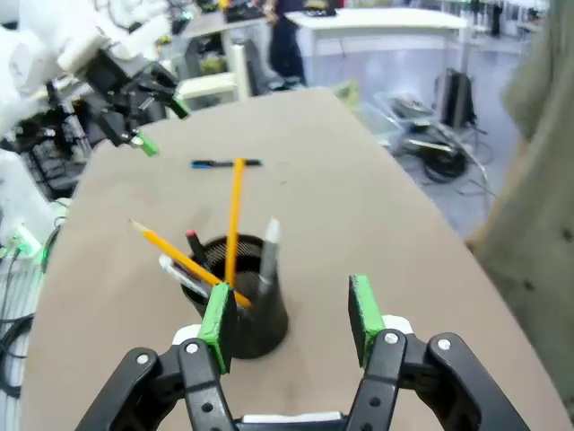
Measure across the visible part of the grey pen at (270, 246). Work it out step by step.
Real size ≈ 5.9 cm
Edge pixels: (265, 292), (274, 219)
Size in pixels = √((274 − 265)² + (292 − 219)²) = 74 px
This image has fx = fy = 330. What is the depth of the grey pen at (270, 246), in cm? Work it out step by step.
Distance = focal length × real size ÷ size in pixels = 330 × 5.9 ÷ 74 = 26.3 cm
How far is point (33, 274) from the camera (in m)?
0.596
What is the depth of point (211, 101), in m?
1.703
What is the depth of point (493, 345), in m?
0.270
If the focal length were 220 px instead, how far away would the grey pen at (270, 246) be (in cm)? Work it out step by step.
Distance = focal length × real size ÷ size in pixels = 220 × 5.9 ÷ 74 = 17.5 cm
